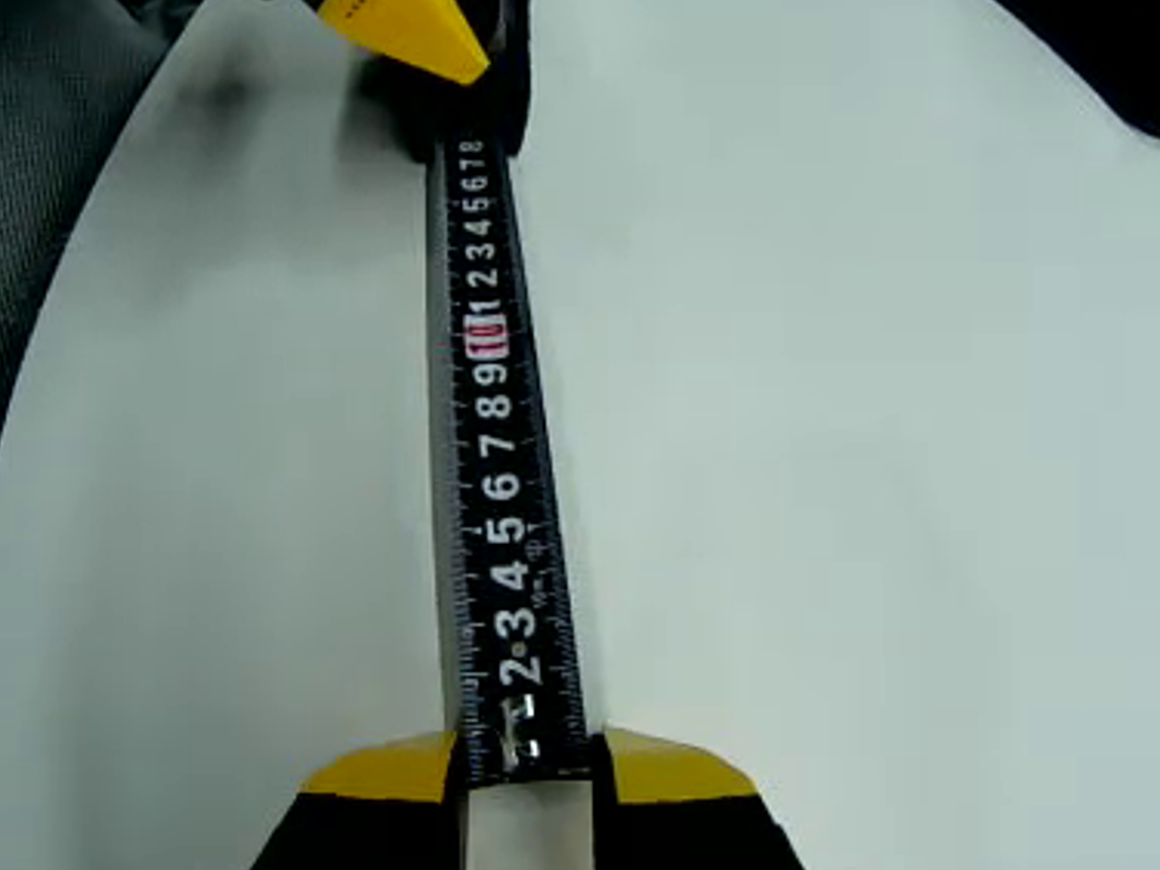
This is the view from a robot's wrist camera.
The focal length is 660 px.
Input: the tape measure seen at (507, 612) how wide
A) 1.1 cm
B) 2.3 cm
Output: B) 2.3 cm
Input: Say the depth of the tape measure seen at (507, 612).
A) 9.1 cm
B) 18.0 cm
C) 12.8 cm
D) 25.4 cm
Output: C) 12.8 cm
